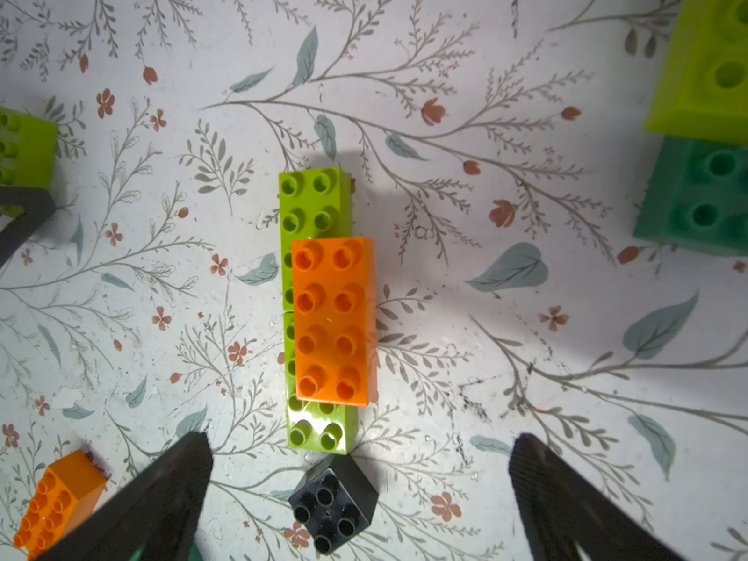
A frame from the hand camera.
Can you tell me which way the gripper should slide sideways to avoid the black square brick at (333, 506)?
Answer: Right.
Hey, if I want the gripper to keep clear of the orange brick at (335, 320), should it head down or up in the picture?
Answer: Down.
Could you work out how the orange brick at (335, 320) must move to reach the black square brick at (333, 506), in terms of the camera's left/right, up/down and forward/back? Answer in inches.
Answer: 0.1 inches to the left, 3.5 inches down, 1.1 inches forward.
